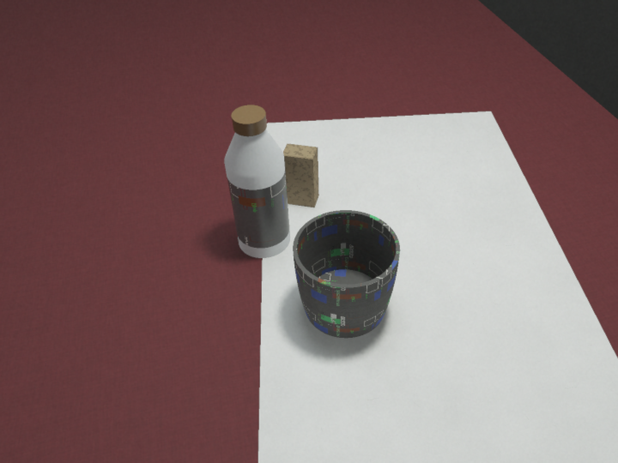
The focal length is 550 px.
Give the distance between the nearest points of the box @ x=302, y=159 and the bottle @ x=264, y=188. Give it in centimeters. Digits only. 3
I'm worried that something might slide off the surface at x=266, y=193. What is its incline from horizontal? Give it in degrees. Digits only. 90
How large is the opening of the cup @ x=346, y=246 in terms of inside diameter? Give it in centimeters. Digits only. 8
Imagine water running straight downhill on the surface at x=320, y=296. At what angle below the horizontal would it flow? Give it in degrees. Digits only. 88
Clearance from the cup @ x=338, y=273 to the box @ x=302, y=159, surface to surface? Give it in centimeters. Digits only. 9
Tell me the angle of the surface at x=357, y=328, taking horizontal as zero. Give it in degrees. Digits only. 82
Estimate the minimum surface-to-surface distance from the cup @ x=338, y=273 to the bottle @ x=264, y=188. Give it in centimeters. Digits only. 5
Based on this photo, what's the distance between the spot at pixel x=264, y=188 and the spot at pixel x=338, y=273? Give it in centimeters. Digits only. 11
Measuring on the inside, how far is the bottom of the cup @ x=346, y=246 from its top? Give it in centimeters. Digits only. 7
